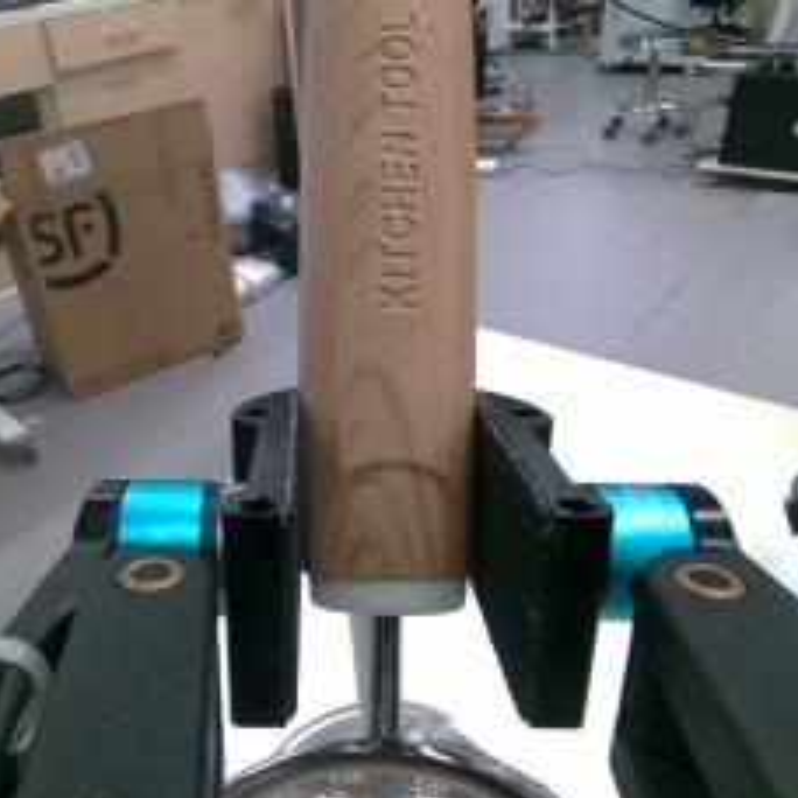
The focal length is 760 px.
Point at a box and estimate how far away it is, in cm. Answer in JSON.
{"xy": [113, 225], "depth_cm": 182.2}
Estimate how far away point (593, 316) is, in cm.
212.8
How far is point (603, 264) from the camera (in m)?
2.411
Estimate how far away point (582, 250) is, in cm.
252.8
